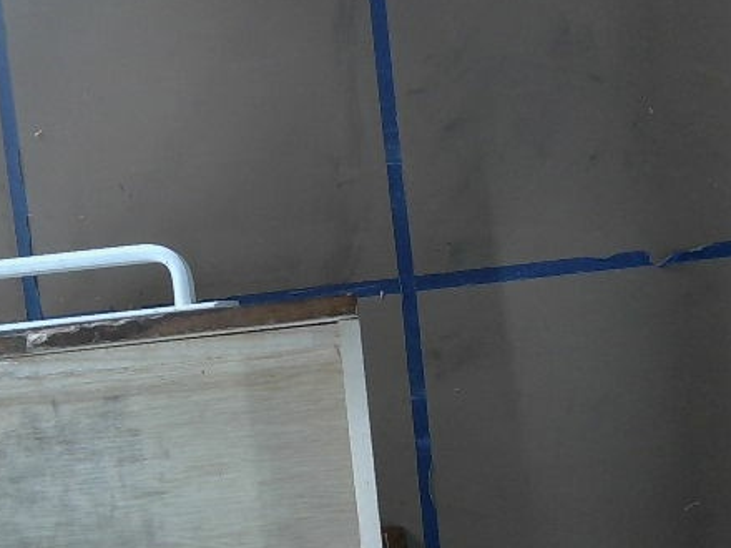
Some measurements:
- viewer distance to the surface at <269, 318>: 31.9 centimetres
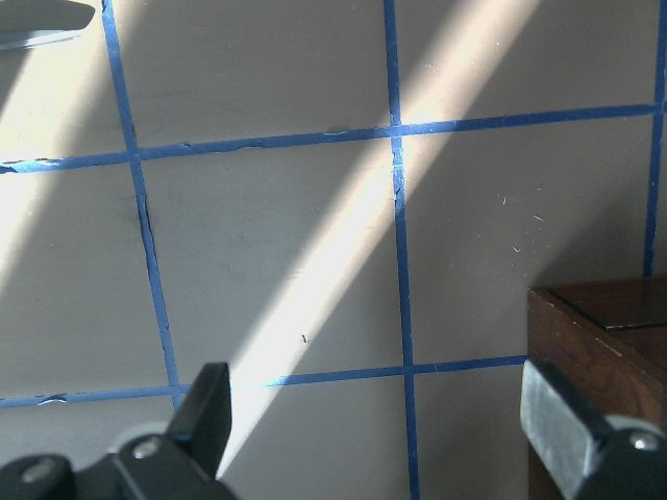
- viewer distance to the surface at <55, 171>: 44.5 centimetres
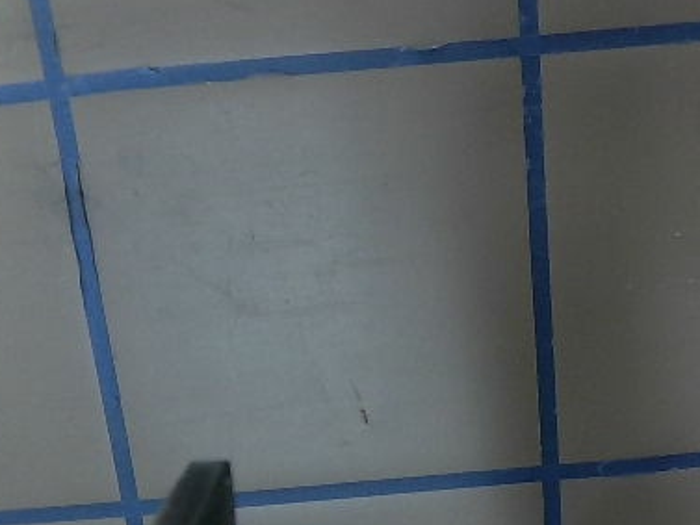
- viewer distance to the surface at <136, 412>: 49.4 centimetres
